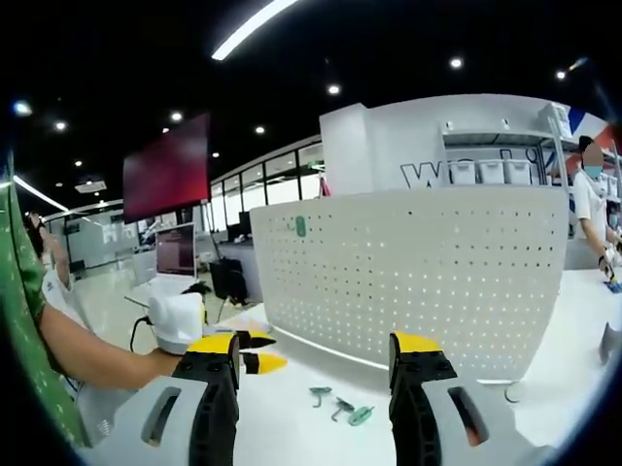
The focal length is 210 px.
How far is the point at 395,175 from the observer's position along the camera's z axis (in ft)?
8.207

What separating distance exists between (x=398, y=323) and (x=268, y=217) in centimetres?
38.5

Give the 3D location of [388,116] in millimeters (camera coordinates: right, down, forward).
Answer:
(1033, -1747, 2362)

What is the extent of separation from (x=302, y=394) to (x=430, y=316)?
0.941ft

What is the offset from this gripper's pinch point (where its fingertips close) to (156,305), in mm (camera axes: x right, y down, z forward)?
(-189, 18, 45)

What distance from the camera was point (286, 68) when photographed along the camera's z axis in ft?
6.697

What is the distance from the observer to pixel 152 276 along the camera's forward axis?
2.876 m

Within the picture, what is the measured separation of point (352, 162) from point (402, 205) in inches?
98.14

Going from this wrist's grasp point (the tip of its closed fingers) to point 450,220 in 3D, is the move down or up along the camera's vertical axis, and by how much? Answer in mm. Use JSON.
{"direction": "up", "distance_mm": 85}

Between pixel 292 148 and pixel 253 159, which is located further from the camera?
pixel 253 159

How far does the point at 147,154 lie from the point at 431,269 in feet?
3.543

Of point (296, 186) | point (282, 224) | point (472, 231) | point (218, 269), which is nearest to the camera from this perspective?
point (472, 231)

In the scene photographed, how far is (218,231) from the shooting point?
5658 millimetres

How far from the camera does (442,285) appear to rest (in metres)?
0.281

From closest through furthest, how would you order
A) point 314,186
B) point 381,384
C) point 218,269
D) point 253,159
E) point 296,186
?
point 381,384 → point 218,269 → point 314,186 → point 296,186 → point 253,159

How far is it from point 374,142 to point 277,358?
2.898 metres

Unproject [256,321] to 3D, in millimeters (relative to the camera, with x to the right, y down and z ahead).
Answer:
(-197, 276, 639)

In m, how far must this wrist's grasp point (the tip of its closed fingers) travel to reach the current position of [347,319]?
0.313

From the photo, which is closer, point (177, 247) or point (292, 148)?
point (177, 247)

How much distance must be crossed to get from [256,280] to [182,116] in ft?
10.438

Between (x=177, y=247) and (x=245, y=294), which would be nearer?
(x=177, y=247)

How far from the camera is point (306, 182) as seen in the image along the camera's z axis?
401.5 cm

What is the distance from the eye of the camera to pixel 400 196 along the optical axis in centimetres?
30.2

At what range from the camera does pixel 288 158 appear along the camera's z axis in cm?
421.7

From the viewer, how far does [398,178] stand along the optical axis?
2479mm

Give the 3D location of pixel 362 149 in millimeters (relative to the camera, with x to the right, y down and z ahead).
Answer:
(631, -1179, 2439)

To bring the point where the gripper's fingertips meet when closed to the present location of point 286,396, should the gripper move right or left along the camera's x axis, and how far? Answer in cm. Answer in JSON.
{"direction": "left", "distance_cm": 6.8}
